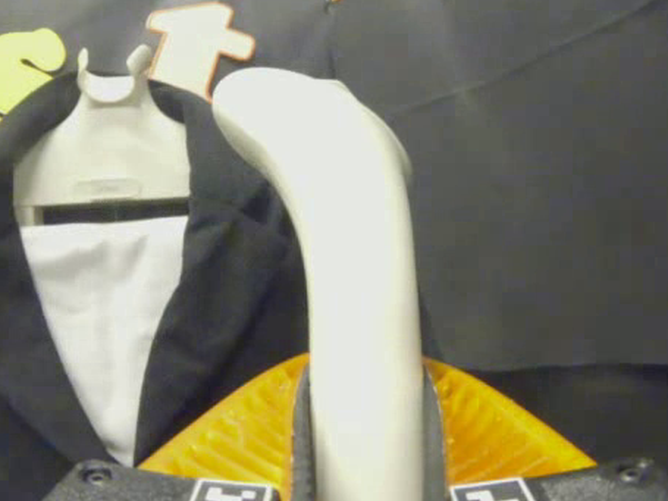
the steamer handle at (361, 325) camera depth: 12.2 centimeters
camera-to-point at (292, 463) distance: 9.4 centimeters
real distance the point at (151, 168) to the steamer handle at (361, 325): 23.9 centimeters
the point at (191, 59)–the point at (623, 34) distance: 65.8 centimeters
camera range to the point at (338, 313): 12.5 centimeters
